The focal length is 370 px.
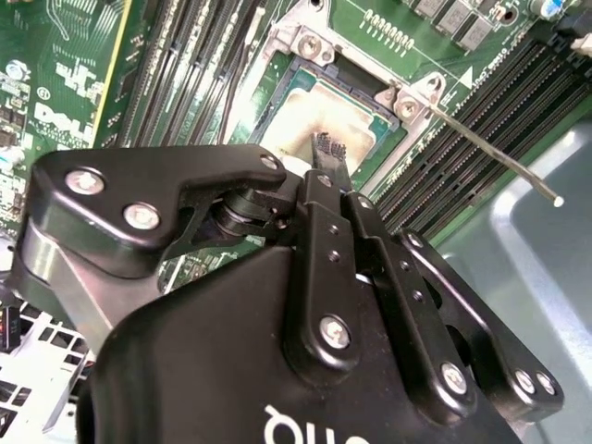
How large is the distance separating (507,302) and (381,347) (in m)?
0.102

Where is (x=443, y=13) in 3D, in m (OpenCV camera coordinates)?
(0.054, -0.074, 0.130)

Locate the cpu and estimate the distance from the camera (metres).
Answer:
(298,123), 0.155 metres

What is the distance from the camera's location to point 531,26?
0.136 meters

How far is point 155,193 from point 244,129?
0.090 m

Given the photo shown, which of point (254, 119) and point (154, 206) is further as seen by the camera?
point (254, 119)

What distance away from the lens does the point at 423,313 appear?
8.6 cm

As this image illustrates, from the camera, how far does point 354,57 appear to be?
141mm

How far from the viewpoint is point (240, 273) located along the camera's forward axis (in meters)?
0.078

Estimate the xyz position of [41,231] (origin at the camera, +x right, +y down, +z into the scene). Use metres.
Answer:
(-0.050, 0.002, 0.071)

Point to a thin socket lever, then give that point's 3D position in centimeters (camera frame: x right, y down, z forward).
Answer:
(489, 152), at (6.3, -2.2, 11.6)

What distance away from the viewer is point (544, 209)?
16.2 centimetres

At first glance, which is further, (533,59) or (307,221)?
(533,59)

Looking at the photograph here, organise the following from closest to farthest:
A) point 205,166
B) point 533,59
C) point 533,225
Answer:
1. point 205,166
2. point 533,59
3. point 533,225

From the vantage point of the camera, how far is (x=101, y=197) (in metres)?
0.072

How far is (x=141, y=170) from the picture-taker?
3.32 inches

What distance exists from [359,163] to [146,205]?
0.359 feet

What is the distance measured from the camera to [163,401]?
0.165 feet

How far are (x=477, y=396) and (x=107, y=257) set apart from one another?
8.4 centimetres
